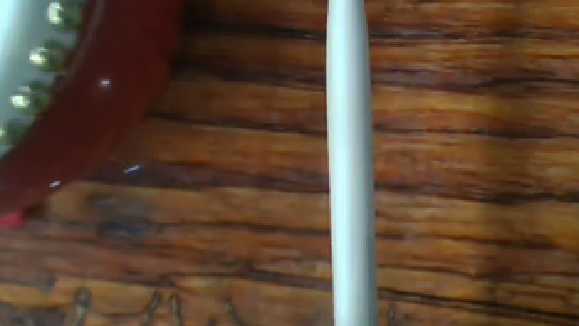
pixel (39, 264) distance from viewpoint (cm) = 31.4
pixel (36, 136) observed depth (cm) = 22.8
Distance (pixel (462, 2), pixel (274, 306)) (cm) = 13.5
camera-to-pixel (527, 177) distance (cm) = 27.1
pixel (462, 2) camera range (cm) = 27.1
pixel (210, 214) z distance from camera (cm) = 29.8
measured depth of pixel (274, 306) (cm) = 29.5
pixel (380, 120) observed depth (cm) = 28.1
